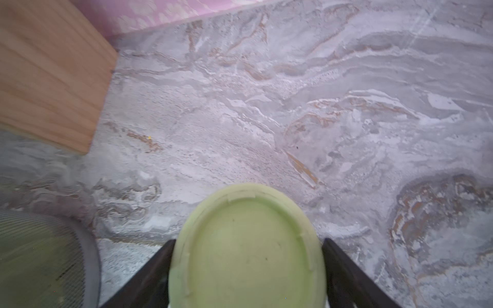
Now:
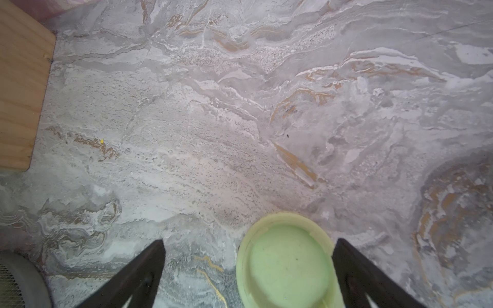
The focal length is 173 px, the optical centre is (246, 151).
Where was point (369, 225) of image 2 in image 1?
[356, 220]
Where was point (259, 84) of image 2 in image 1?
[277, 106]
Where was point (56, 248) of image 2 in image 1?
[105, 217]
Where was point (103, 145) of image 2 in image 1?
[150, 140]
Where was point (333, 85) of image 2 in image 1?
[334, 113]
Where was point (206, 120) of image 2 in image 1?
[234, 130]
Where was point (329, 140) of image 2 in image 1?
[329, 154]
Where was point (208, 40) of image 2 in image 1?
[240, 70]
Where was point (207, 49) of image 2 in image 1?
[238, 76]
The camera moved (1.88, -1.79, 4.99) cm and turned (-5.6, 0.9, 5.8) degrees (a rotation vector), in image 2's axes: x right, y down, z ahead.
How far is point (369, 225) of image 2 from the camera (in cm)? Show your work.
Same point in image 1: (356, 220)
Lens distortion: small
With the camera's turn undone = (356, 220) rotated by (5.6, -0.9, -5.8) degrees = (354, 190)
Parallax in y = 190 - 225 = -35 px
Pixels from centre = 190 - 151 = 39 px
Depth = (focal length · move down - pixels from centre · move ahead) / parallax = (173 · (-1.79) - 39 · 4.99) / (-35) = (-309.67 - 194.61) / (-35) = -504.28 / (-35) = 14.4 cm
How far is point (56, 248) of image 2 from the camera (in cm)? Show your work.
Same point in image 1: (105, 217)
Lens distortion: small, but non-square pixels can throw off triangulation
Estimated depth ≈ 18.0 cm
